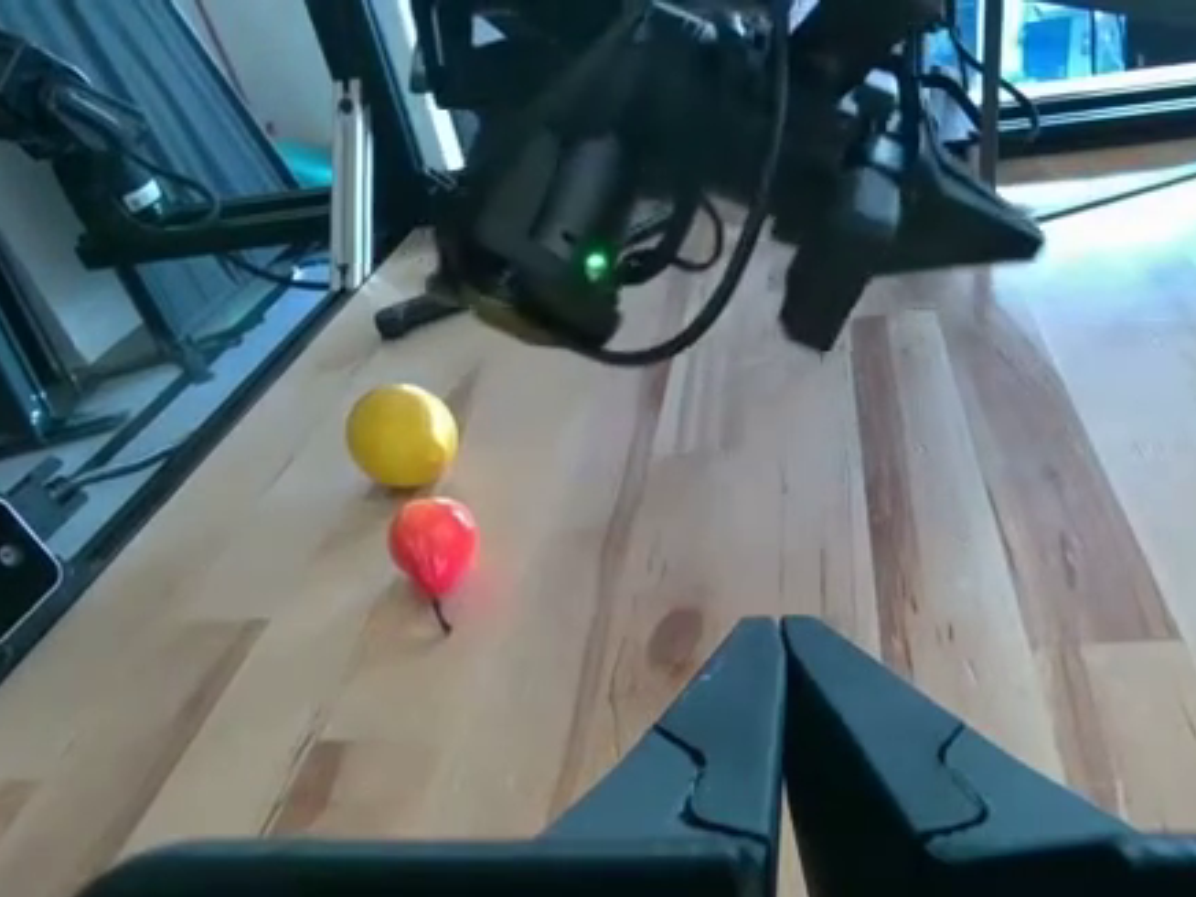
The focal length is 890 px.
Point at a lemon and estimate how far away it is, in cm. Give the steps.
Position in the image: (399, 421)
Edge pixels: (347, 436), (456, 436)
Apparent span = 456 - 347 = 109 px
True span ≈ 4.5 cm
Depth = focal length * true span / apparent span = 890 * 4.5 / 109 = 36.7 cm
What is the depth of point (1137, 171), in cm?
56.5
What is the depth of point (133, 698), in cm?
30.4
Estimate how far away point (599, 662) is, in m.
0.29
